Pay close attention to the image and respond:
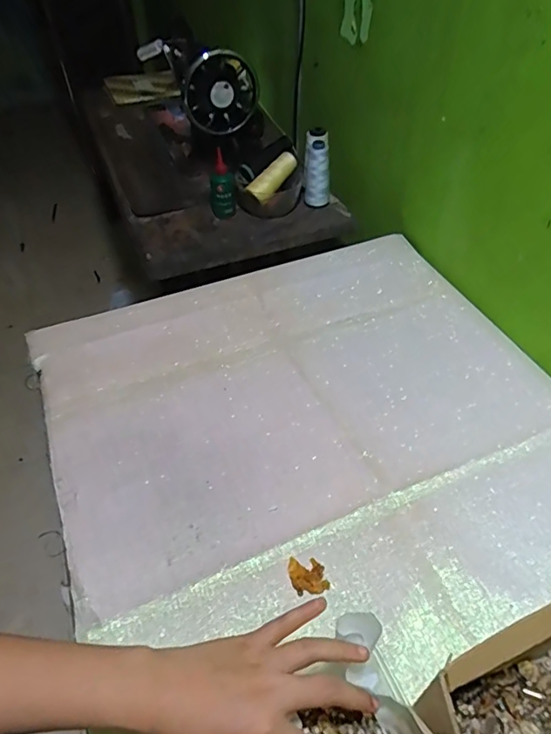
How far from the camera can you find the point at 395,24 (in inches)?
29.38

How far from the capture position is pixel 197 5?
3.344 ft

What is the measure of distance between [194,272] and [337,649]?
2.099ft

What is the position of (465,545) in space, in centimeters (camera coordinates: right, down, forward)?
(19.0, 17.8, 51.2)

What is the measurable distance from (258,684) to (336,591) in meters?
0.166

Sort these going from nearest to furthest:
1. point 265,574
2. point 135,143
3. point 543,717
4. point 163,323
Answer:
point 543,717 < point 265,574 < point 163,323 < point 135,143

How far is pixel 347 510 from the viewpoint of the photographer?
1.765ft

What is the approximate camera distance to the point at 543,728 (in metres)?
0.397

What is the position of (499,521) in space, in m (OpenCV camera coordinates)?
(0.229, 0.159, 0.526)

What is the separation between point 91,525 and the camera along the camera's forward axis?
53.3cm

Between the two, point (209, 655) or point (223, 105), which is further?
point (223, 105)

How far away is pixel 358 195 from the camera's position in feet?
2.969

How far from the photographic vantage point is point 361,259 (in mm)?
812

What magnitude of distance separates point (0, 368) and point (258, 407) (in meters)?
1.361

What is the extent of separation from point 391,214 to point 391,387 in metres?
0.351

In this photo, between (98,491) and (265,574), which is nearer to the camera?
(265,574)

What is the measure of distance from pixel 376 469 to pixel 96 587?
0.310 m

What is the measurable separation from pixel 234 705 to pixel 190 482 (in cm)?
26.8

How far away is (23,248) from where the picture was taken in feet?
6.725

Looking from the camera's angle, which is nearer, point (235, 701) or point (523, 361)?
point (235, 701)

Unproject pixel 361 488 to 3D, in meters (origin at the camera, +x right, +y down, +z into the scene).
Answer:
(0.093, 0.132, 0.555)

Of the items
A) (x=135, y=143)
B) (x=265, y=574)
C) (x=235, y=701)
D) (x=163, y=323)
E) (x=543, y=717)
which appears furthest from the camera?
(x=135, y=143)

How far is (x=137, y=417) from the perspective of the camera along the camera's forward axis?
2.082 feet
